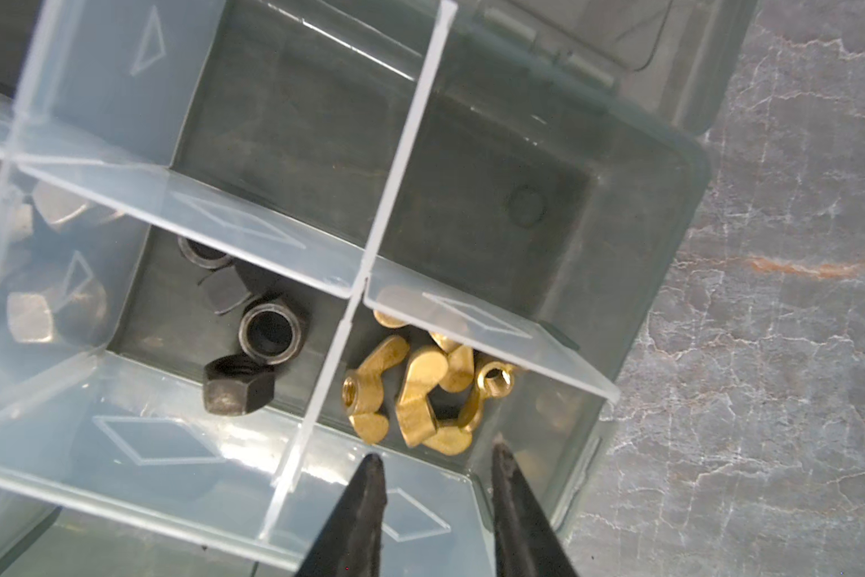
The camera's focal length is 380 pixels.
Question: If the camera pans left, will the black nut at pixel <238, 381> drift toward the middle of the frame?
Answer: Yes

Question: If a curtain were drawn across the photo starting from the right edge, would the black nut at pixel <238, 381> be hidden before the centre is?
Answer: No

